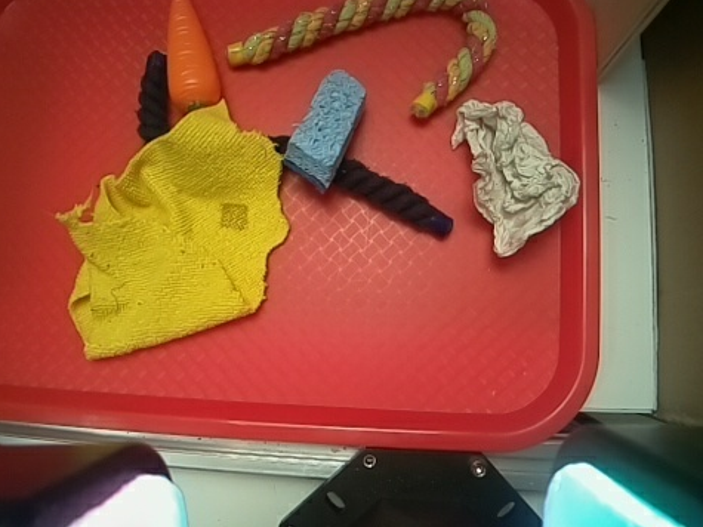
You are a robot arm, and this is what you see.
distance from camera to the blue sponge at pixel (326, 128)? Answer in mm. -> about 266 millimetres
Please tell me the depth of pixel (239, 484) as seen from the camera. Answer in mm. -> about 273 millimetres
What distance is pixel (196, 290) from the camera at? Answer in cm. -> about 28.0 centimetres
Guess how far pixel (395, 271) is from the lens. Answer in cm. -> about 28.6 centimetres
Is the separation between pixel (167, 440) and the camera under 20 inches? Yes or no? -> yes
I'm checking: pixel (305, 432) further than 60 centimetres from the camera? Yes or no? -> no
